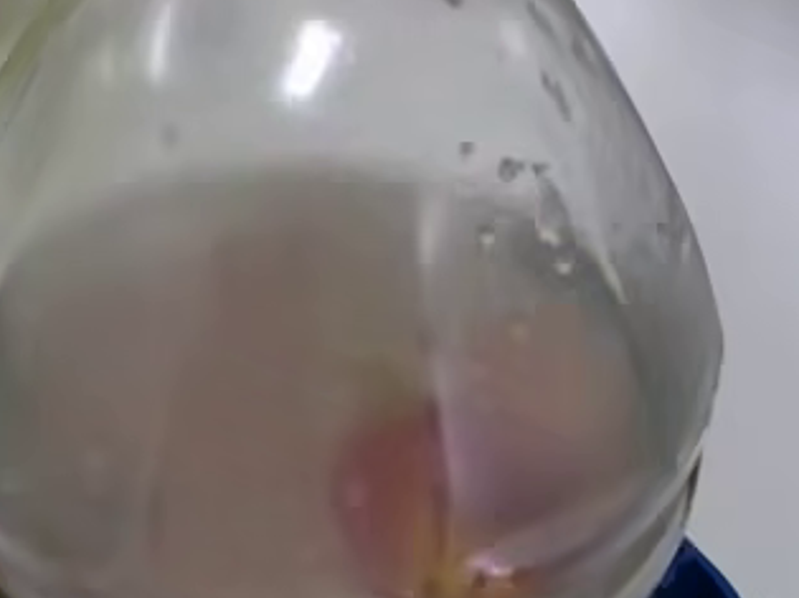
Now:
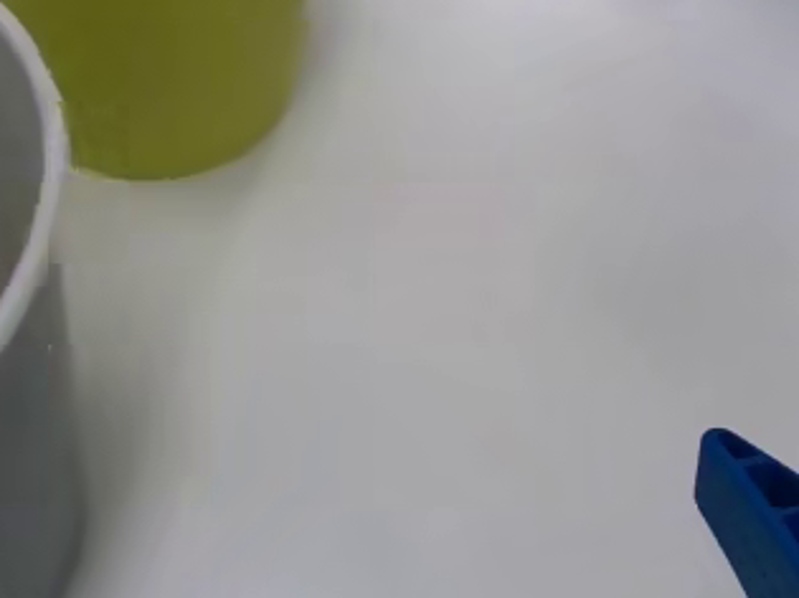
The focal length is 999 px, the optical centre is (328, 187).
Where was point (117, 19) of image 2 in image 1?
out of view
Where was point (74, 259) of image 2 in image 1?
out of view
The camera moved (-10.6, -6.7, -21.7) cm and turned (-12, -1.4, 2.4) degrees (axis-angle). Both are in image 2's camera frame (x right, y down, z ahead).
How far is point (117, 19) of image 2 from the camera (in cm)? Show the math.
Match in image 1: out of view, so can't triangulate
Depth by eye ~ 42.5 cm
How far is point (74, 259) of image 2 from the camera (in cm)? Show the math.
Match in image 1: out of view, so can't triangulate
Depth by eye ~ 50.0 cm
